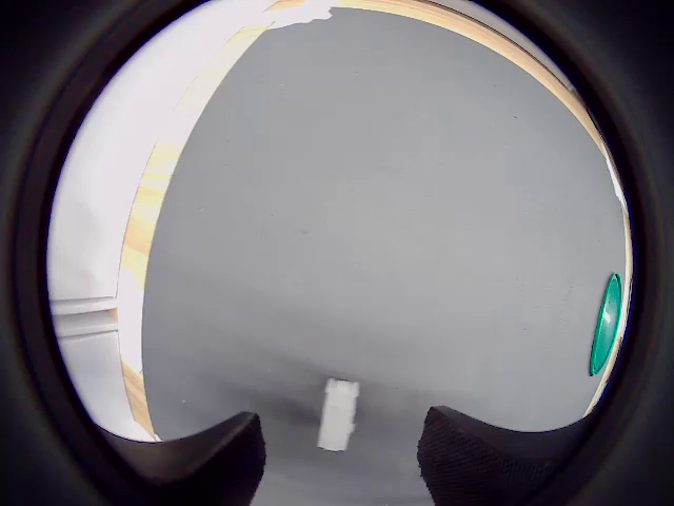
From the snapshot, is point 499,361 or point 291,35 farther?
point 291,35

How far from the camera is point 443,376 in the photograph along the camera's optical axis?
10.9cm

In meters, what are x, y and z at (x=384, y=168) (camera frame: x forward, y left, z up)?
(0.116, -0.018, 0.038)

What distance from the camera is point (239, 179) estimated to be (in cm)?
12.1

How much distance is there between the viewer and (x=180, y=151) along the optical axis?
0.126 m

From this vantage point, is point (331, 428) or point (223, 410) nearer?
point (331, 428)

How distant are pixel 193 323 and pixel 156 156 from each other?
3.97 inches

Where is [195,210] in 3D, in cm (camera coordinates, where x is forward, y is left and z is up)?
(12.2, 6.8, 2.4)

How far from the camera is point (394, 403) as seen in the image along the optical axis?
110mm

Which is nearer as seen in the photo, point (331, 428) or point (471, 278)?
point (331, 428)

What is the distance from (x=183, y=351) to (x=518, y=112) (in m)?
0.226

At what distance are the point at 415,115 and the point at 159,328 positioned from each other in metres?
0.164

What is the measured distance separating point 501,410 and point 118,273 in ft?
0.755

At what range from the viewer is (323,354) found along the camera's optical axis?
0.114m

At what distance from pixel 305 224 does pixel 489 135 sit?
9.9 centimetres

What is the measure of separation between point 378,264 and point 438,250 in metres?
0.025

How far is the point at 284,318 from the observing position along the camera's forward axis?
0.116 metres

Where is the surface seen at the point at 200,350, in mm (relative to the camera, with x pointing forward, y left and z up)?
(118, 65, -41)

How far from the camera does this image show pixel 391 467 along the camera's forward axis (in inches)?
4.21

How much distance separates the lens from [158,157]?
12.7cm

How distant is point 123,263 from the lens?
12.5 centimetres
